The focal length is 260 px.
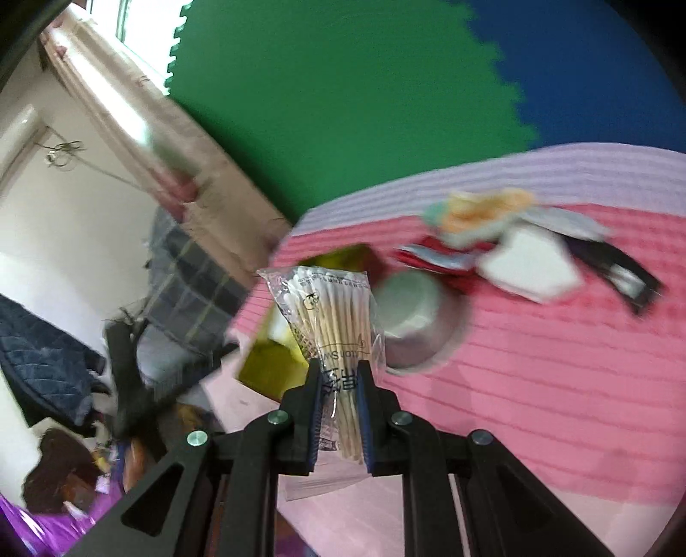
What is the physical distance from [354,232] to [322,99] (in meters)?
0.312

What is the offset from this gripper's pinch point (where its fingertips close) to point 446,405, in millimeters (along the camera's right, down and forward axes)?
(94, 66, 80)

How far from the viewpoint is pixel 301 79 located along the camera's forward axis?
0.431m

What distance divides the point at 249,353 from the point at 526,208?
429 mm

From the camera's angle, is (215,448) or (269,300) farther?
(269,300)

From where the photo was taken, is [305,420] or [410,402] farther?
[410,402]

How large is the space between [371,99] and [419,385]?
0.505 metres

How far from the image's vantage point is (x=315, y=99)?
472 millimetres

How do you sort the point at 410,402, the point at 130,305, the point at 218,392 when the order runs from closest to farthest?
the point at 410,402 → the point at 218,392 → the point at 130,305

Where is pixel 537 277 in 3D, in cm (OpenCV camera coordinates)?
(18.1, -1.3, 19.5)

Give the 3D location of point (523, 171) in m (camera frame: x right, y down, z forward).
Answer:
(0.280, -0.184, 0.304)

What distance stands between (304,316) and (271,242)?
0.782 m

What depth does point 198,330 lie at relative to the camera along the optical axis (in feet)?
3.198

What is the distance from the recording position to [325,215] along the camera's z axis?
0.687 meters

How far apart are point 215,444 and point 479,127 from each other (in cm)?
53.0

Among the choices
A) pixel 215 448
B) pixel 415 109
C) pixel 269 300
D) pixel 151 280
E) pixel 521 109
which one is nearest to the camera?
pixel 215 448

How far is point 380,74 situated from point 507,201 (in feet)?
1.118

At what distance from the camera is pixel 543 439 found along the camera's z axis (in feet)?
0.437

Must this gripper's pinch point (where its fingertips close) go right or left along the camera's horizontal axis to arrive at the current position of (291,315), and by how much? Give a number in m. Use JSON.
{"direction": "left", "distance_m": 0.027}

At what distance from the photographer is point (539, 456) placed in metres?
0.127

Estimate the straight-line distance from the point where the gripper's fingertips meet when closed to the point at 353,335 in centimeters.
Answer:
1.6

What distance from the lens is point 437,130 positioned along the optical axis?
41.0cm

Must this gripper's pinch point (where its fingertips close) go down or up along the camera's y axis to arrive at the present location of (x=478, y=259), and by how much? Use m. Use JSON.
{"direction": "up", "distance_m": 0.069}

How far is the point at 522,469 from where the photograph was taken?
4.8 centimetres

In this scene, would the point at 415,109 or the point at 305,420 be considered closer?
the point at 305,420

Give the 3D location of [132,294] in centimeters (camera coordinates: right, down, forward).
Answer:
(-114.0, 1.9, 112.6)

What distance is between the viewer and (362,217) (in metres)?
0.541
